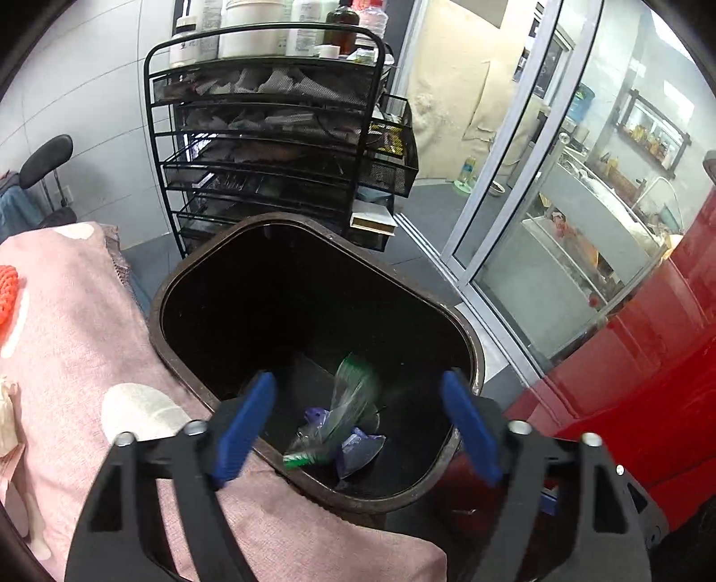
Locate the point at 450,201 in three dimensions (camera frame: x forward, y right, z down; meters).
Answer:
(1.688, 0.611, -0.664)

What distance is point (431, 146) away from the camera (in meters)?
1.49

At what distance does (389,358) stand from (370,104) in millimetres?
383

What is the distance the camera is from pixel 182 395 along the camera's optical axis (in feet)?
0.55

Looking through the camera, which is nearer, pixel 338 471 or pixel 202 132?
pixel 338 471

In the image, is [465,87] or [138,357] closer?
[138,357]

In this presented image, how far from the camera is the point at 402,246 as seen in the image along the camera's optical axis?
51.69 inches

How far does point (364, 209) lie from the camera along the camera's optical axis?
22.35 inches

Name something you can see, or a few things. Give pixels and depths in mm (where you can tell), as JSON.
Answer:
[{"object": "black wire rack", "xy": [269, 148]}, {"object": "dark brown trash bin", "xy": [470, 345], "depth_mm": 246}, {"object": "pink cushion", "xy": [81, 314]}, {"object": "purple scrap", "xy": [358, 448], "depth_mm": 330}]

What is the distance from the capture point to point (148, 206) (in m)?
0.93

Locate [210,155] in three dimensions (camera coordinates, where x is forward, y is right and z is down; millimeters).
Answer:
(470, -322, -314)

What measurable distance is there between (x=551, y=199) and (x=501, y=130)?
0.988 feet

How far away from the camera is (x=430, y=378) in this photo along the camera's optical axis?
12.37 inches

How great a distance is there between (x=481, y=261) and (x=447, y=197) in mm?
880

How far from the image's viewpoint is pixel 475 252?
109.9cm

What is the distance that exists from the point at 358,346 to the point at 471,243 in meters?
0.93

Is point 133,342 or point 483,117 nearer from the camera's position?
point 133,342

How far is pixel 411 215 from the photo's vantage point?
1480 mm
